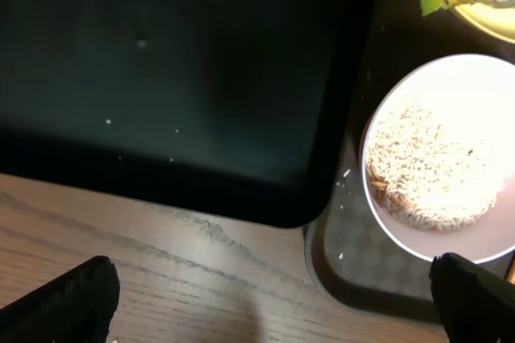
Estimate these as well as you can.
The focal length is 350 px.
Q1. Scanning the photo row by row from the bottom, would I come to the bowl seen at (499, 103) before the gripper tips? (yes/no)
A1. No

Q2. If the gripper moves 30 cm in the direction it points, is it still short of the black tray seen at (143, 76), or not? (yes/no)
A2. No

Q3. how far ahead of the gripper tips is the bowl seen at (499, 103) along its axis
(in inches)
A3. 5.4 in

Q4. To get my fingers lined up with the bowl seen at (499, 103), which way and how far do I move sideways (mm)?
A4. Right by 142 mm

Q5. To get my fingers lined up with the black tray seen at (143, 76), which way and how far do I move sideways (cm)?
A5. Left by 8.3 cm

